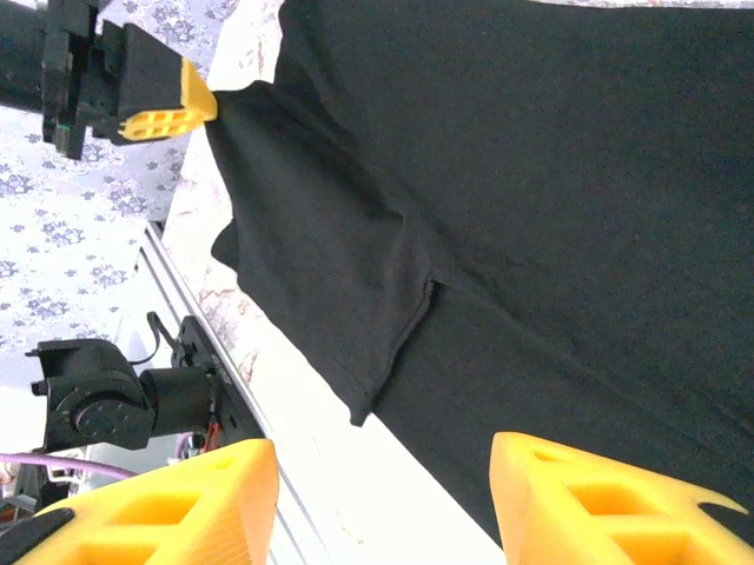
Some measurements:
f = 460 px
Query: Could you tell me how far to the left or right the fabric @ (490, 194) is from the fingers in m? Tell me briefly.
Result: Maybe 0.060 meters to the right.
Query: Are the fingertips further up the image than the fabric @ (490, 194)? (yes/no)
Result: No.
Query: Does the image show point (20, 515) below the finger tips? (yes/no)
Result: Yes.
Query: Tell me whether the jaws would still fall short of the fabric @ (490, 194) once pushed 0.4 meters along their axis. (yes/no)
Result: no
